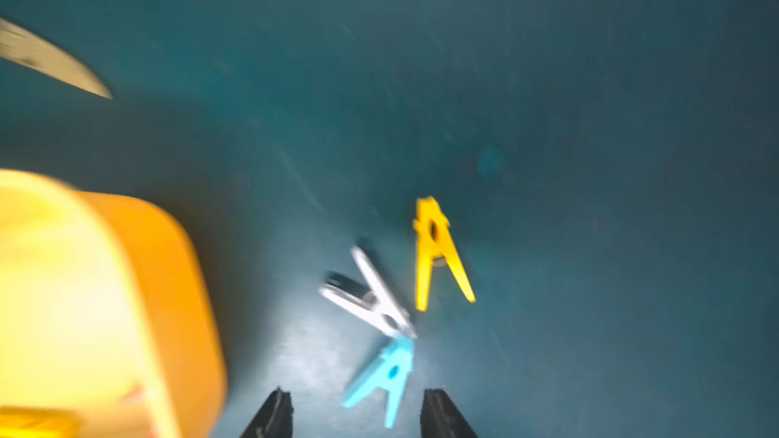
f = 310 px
To land on the shallow yellow plastic storage box near (54, 301), should the light blue clothespin near (384, 374) move up or down on screen?
up
Horizontally in the image, which side of the light blue clothespin near (384, 374) is the gripper on?
left
Would a person carrying the light blue clothespin near (384, 374) over to the shallow yellow plastic storage box near (54, 301) have to move it toward the right or the left side of the photo?
left
